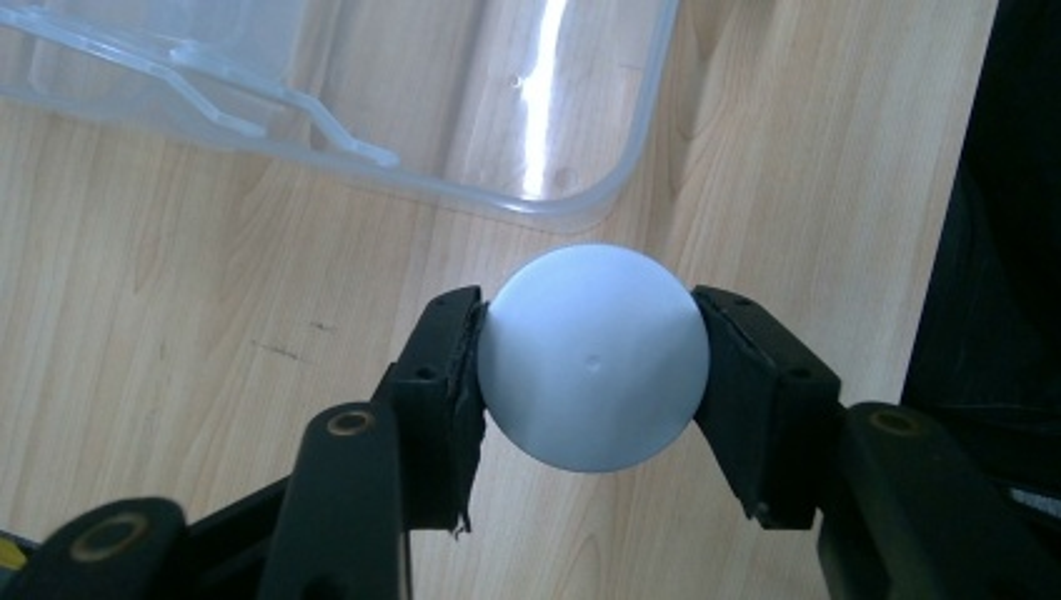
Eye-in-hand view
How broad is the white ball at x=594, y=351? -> About 3.7 centimetres, judging by the image.
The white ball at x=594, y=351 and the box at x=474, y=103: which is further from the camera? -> Farther: the box
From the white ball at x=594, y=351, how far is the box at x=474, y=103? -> They're about 23.9 centimetres apart.
